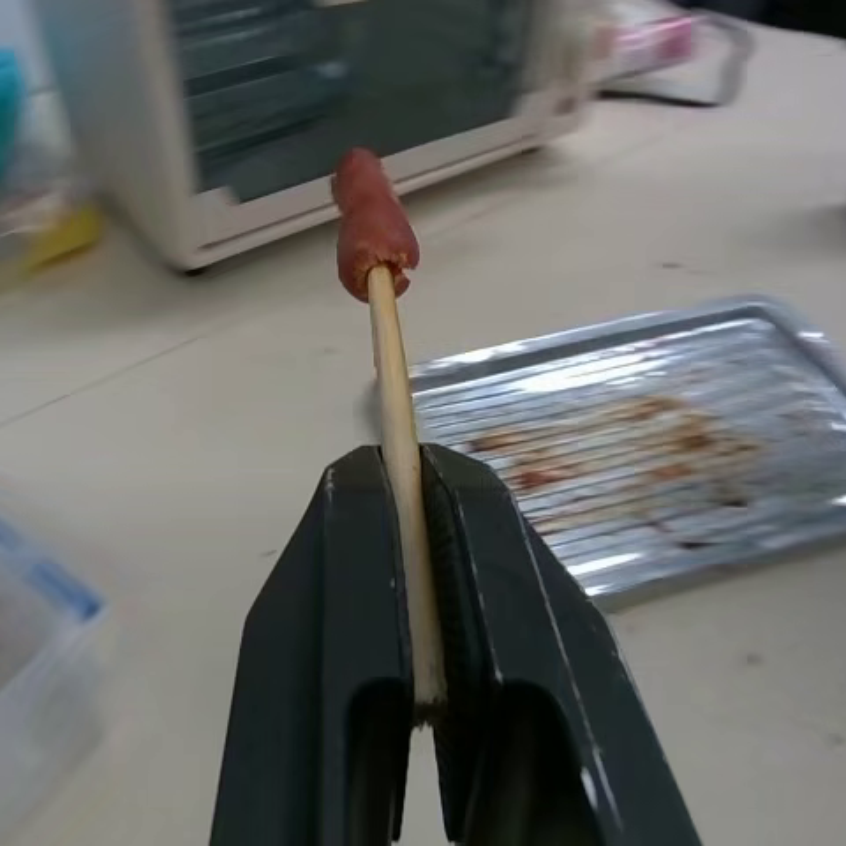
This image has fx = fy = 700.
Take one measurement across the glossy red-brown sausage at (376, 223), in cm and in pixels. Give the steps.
Physical span: about 1.4 cm
Edges: (340, 226), (408, 221)
Span in the image = sqrt((408 - 340)^2 + (226 - 221)^2) = 68 px
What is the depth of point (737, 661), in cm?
23.1
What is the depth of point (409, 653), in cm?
6.0
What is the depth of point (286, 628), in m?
0.066
